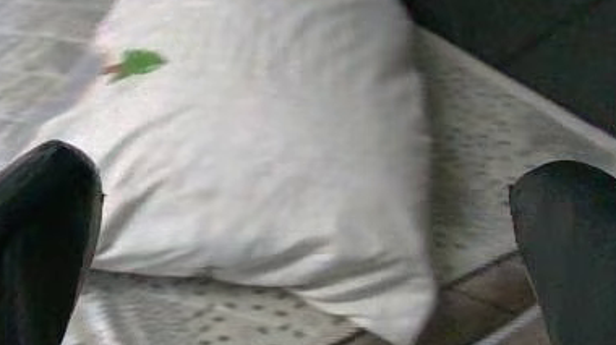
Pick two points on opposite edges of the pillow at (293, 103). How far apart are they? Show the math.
Physical size ≈ 29.2 cm
Edge pixels: (98, 50), (428, 140)
Apparent size = √((428 − 98)² + (140 − 50)²) = 342 px
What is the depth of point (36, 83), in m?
0.77
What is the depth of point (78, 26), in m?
0.88
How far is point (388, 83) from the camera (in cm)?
54.5
